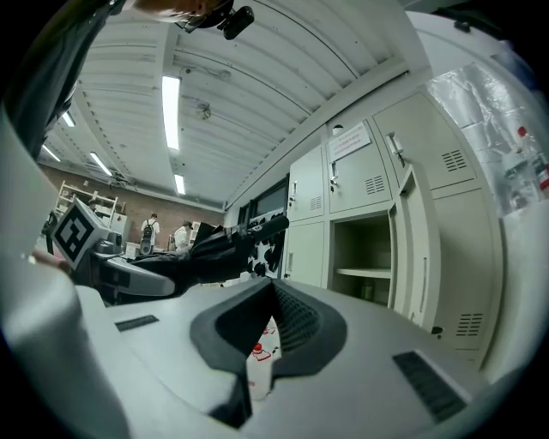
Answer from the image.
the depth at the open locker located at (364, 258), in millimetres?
697 millimetres
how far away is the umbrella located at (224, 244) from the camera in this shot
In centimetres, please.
18 centimetres
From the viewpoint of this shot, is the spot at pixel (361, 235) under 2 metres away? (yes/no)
yes
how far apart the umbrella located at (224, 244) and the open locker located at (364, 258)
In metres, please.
0.85 metres
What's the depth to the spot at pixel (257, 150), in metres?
2.14 metres
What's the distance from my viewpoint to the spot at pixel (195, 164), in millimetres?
2490 millimetres
